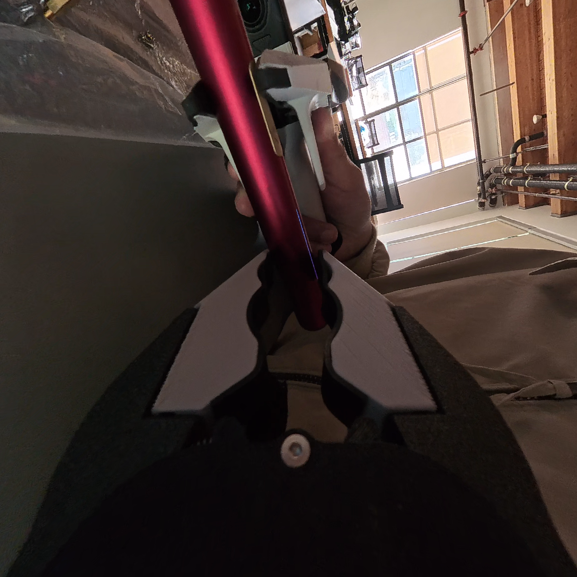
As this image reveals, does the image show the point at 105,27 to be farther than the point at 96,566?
Yes

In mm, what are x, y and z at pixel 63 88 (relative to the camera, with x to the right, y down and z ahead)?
(-96, -86, 115)

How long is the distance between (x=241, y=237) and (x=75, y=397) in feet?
0.51

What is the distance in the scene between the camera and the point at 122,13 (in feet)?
0.49

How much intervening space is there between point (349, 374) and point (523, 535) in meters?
0.04

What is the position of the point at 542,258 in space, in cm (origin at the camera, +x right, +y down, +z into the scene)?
(22.8, -2.8, 22.8)

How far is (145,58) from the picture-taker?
6.33 inches

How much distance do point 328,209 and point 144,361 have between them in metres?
0.18

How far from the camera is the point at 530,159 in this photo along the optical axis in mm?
3985

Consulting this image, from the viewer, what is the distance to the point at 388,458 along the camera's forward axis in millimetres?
51

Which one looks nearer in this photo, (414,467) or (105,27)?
(414,467)

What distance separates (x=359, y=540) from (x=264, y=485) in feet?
0.06

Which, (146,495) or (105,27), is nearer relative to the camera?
(146,495)

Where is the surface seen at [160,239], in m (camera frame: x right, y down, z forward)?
(-0.071, -0.028, 0.151)

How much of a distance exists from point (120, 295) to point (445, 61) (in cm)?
691.3

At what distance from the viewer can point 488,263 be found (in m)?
0.24

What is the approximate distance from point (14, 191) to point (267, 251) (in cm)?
9.3

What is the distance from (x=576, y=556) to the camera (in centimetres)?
10.5

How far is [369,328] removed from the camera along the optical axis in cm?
8.5

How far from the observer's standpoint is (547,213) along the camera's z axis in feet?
12.81

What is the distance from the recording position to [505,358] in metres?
0.17
